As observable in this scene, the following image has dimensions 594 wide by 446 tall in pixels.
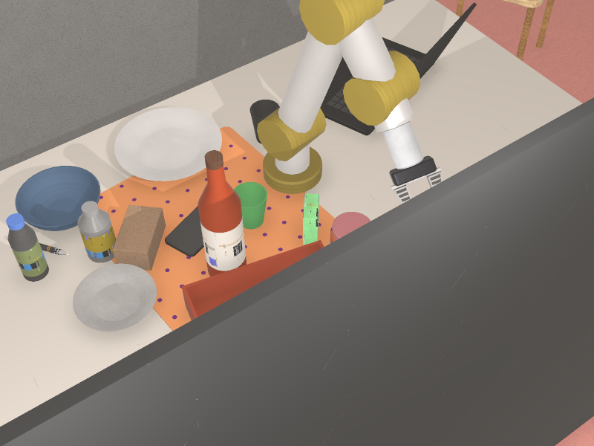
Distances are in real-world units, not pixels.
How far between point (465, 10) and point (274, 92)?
6.915ft

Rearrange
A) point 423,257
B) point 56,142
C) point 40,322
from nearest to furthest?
point 423,257 → point 40,322 → point 56,142

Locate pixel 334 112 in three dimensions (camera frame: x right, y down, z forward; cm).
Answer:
(8.6, -25.2, 185.1)

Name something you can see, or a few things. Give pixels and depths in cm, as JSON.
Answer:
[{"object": "bottle", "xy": [220, 219], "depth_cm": 140.8}]

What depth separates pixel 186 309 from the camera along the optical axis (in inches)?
59.42

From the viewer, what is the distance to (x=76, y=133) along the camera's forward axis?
194.2 centimetres

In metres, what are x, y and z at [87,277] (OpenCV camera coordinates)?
(-0.397, 0.103, 1.535)

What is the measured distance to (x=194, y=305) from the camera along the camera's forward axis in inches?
59.49

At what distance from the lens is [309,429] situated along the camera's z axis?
1186mm

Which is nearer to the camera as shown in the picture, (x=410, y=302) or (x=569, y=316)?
(x=410, y=302)

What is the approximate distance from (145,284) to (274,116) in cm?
40.9

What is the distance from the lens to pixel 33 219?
1.638m

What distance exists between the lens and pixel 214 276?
1483 mm

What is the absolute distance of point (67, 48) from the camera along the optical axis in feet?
5.830

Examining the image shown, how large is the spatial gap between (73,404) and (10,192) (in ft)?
3.357

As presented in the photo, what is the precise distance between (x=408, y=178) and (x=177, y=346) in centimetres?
74.2

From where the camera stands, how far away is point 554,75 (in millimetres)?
3420

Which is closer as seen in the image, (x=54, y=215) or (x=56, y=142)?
(x=54, y=215)
